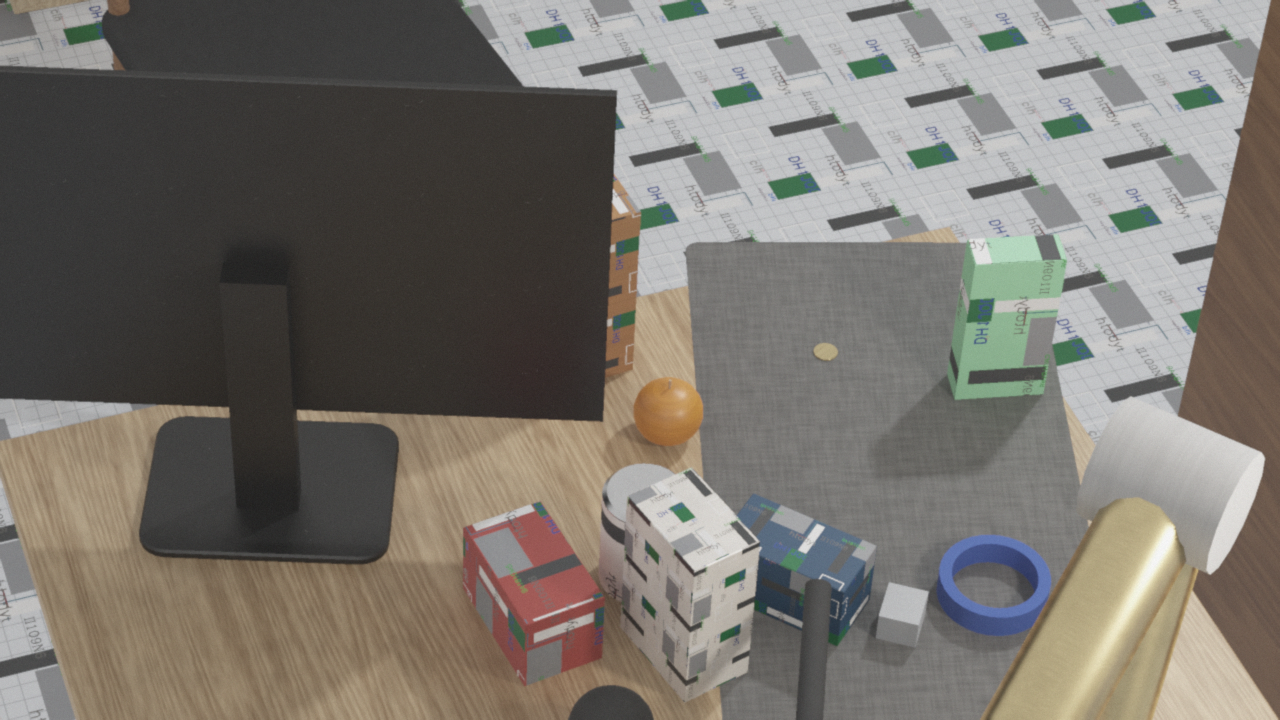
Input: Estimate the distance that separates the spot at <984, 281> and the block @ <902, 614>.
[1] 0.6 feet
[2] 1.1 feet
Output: [2]
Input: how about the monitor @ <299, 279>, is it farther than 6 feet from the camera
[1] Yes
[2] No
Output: [1]
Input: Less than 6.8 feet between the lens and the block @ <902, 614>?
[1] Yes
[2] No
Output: [2]
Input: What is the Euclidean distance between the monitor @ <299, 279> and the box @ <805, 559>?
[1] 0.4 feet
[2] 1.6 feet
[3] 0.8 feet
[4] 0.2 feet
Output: [2]
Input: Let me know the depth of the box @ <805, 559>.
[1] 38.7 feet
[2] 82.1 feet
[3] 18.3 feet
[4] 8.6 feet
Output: [4]
